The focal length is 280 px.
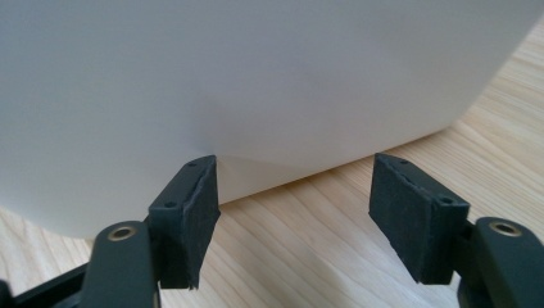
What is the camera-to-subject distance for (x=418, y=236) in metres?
0.073

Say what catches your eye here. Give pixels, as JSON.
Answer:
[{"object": "bin wall", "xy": [257, 77]}]

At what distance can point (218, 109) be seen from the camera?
0.084 meters

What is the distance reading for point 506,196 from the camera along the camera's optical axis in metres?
0.150

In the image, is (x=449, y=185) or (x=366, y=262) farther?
(x=449, y=185)

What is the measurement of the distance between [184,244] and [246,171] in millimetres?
53

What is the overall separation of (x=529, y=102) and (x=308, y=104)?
197 millimetres

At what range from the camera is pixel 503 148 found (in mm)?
170

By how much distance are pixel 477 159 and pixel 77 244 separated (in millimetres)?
224

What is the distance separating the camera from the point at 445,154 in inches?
6.61

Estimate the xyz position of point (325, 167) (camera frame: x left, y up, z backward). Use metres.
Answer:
(-0.030, -0.008, -0.155)

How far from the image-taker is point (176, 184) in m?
0.077

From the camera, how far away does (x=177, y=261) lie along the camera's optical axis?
0.225 feet

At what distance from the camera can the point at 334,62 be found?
0.281 ft

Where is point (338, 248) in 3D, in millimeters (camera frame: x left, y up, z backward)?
(-32, -46, -135)

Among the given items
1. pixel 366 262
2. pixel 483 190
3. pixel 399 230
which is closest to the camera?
pixel 399 230

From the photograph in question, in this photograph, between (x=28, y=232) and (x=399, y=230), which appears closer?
(x=399, y=230)
